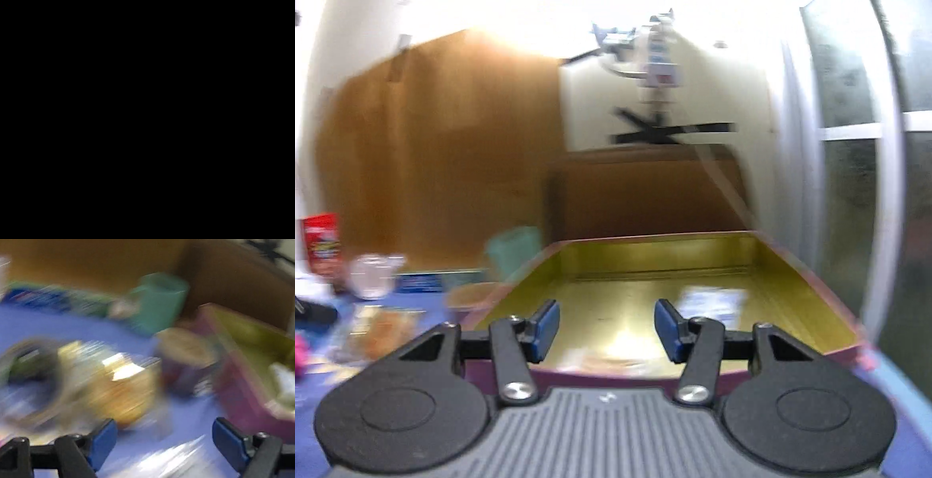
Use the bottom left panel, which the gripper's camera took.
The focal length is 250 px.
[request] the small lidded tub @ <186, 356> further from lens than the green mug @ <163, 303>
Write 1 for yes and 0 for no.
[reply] 0
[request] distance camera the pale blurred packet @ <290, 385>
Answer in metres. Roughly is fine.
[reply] From the viewpoint of this photo, the pale blurred packet @ <290, 385> is 0.44 m away.
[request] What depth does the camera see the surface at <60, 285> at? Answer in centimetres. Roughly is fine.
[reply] Relative to the camera, the surface at <60, 285> sits at a depth of 49 cm.
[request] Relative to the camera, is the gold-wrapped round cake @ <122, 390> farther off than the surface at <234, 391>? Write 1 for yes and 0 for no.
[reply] 0
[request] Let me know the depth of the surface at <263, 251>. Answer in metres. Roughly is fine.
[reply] The depth of the surface at <263, 251> is 0.53 m.
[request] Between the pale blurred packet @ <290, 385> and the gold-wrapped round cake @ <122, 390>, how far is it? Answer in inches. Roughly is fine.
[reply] Taking depth into account, the gold-wrapped round cake @ <122, 390> and the pale blurred packet @ <290, 385> are 14 in apart.
